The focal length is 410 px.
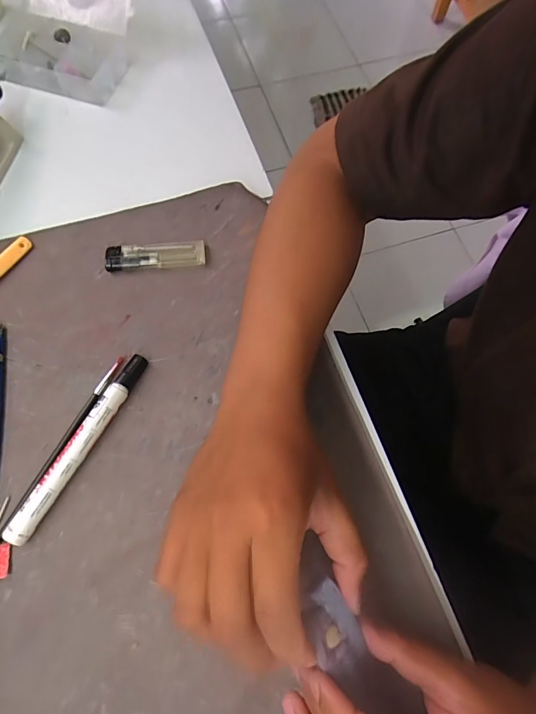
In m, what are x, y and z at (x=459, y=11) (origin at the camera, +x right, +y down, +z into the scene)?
(0.731, -1.322, 1.571)

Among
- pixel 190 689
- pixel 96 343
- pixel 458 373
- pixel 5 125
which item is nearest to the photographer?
pixel 190 689

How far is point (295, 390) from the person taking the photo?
25.0 centimetres

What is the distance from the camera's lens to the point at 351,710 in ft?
0.619

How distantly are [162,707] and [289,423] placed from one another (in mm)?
188

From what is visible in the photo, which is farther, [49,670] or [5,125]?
[5,125]

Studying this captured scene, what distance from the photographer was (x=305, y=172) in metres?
0.319

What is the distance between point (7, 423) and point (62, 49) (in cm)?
37.1

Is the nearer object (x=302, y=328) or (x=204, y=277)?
(x=302, y=328)

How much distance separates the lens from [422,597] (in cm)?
26.2

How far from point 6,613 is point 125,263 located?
10.15 inches

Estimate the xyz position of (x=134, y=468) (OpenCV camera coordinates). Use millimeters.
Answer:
(-94, 79, 292)

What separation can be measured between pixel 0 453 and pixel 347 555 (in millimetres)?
243

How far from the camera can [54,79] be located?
39.9 cm

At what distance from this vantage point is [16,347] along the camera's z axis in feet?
1.051

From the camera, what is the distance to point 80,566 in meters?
0.271

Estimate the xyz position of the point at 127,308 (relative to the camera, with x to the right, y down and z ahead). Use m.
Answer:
(-0.115, -0.040, 0.336)

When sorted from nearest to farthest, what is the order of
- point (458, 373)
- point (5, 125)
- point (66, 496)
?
point (66, 496) < point (5, 125) < point (458, 373)

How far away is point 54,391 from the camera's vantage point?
309mm

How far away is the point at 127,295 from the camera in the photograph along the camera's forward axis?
340 millimetres

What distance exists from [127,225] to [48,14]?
261mm

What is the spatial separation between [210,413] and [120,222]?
191 mm

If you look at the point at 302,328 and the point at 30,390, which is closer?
the point at 302,328
